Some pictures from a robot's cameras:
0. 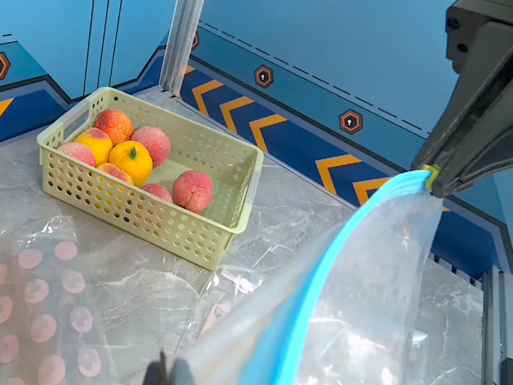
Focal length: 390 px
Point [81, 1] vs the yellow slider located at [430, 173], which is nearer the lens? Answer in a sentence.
Of the yellow slider located at [430, 173] and point [81, 1], the one nearer the lens is the yellow slider located at [430, 173].

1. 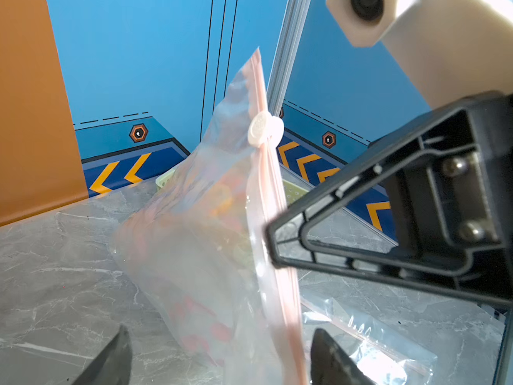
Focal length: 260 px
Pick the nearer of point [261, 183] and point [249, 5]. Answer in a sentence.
Between point [249, 5] and point [261, 183], the nearer to the camera turns out to be point [261, 183].

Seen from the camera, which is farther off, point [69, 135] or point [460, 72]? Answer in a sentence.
Between point [69, 135] and point [460, 72], the more distant from the lens is point [69, 135].

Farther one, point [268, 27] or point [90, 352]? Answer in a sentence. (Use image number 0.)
Ranking point [268, 27] and point [90, 352] by depth, the farther comes out as point [268, 27].

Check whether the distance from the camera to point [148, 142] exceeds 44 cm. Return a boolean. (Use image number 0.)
True

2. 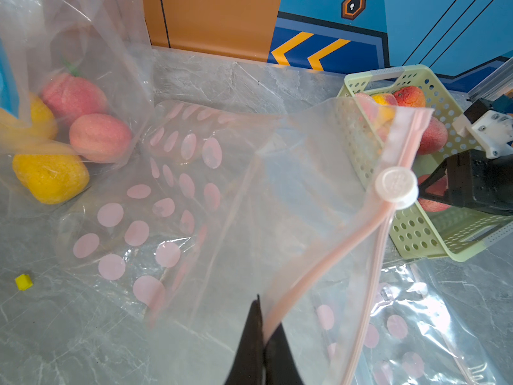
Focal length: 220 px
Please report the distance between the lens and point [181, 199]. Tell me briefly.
Point [181, 199] sits 31.2 cm from the camera.

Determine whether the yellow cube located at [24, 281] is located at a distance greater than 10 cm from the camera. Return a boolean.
True

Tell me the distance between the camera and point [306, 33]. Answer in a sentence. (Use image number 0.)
From the look of it, point [306, 33] is 79.1 cm from the camera.

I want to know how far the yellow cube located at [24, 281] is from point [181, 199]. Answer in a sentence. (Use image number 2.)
distance from the yellow cube located at [24, 281] to point [181, 199] is roughly 18.0 cm

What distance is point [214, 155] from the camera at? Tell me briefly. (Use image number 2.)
Point [214, 155] lies at roughly 34.4 cm from the camera.

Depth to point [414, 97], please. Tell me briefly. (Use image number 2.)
The z-distance from the camera to point [414, 97] is 38.9 cm.

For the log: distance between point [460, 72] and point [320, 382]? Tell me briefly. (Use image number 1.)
The Euclidean distance from point [460, 72] to point [320, 382] measures 12.8 cm.

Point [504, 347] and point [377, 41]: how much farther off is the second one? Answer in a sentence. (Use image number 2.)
Seen from the camera, point [377, 41] lies further off than point [504, 347] by about 13.0 cm.

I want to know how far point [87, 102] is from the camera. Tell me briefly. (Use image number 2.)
In camera coordinates, point [87, 102] has a depth of 29.0 cm.

